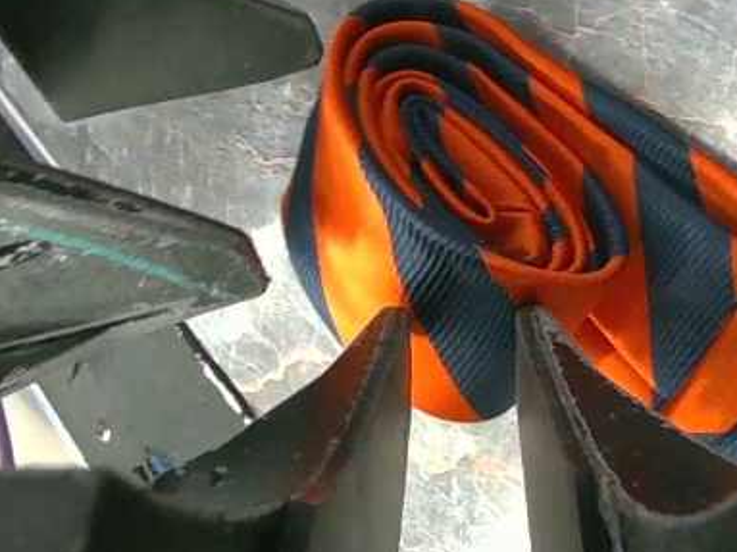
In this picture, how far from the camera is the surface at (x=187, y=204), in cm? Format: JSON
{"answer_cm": 30.0}

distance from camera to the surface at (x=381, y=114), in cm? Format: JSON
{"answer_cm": 15.2}

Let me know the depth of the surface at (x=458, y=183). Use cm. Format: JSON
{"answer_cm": 15.0}

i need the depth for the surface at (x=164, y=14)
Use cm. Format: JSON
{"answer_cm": 20.3}

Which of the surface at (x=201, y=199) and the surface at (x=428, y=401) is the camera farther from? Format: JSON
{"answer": "surface at (x=201, y=199)"}

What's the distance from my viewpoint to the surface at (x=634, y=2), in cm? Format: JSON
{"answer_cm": 15.6}

